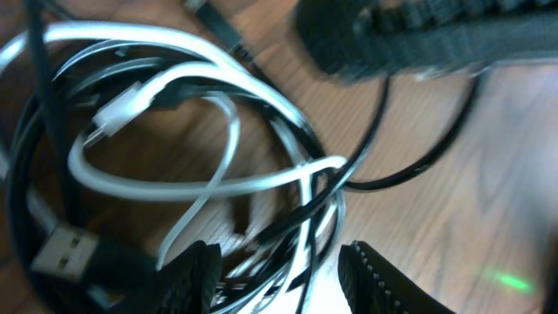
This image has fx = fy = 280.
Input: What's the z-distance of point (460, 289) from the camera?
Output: roughly 8.7 in
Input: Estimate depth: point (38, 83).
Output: roughly 3.7 in
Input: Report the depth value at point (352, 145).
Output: roughly 6.7 in
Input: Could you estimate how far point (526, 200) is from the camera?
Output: roughly 11.3 in
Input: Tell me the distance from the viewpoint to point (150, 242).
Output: roughly 4.4 in
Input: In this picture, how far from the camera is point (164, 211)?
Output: roughly 4.6 in
